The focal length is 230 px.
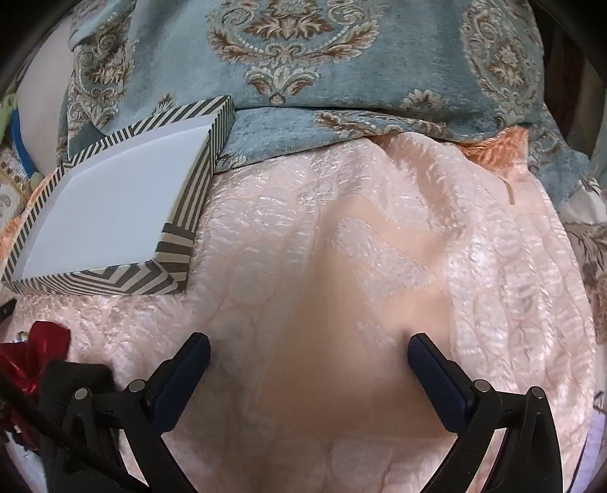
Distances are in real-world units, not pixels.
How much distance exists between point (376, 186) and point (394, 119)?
4.07 inches

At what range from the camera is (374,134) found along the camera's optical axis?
7.33 inches

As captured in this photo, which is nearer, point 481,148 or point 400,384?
point 400,384

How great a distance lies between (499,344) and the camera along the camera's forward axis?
0.10 meters

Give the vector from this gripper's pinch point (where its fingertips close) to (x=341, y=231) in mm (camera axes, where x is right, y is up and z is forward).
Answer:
(20, 59, 4)

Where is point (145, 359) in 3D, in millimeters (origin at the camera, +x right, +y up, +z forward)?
(-90, -51, 102)

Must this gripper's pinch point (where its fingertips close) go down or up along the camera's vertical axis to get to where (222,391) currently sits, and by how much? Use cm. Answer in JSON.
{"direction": "down", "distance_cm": 2.2}

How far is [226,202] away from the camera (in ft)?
0.54

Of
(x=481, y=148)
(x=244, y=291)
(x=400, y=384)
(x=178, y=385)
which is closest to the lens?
(x=178, y=385)

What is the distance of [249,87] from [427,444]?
0.34m

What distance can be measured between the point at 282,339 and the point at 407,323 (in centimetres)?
6.7

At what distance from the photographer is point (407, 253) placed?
5.54 inches

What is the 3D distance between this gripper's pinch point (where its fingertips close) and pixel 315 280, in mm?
32

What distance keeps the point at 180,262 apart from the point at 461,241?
179mm

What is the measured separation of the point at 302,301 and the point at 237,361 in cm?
4.5

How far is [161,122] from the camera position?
20.8 centimetres

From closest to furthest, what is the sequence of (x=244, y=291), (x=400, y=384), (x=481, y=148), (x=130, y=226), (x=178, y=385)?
(x=178, y=385) → (x=400, y=384) → (x=244, y=291) → (x=130, y=226) → (x=481, y=148)

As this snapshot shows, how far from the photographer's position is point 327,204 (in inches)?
6.18

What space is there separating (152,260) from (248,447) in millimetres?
95

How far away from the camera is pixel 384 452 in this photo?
7.8 centimetres

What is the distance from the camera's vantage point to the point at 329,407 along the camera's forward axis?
0.299 feet

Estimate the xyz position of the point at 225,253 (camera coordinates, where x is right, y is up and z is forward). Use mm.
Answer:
(-51, 10, 141)

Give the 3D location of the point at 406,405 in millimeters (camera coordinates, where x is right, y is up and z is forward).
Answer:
(48, -65, 91)

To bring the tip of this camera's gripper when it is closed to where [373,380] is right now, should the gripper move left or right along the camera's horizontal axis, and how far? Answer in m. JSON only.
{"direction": "right", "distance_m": 0.031}

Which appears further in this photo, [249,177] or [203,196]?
[249,177]

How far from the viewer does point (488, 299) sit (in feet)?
0.39

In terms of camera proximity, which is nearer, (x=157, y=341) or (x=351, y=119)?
(x=157, y=341)
